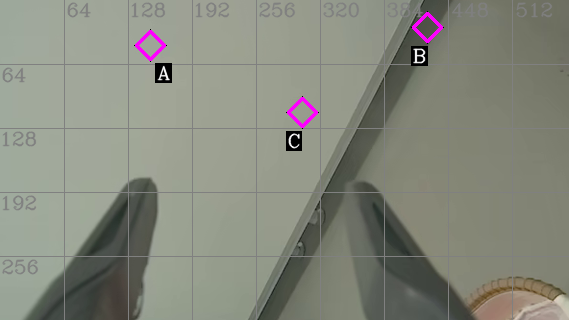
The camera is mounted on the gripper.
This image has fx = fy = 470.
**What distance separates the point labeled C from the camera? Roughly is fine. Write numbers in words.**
seventy-seven centimetres

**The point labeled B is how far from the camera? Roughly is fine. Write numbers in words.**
seventy-nine centimetres

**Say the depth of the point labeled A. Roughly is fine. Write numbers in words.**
sixty-five centimetres

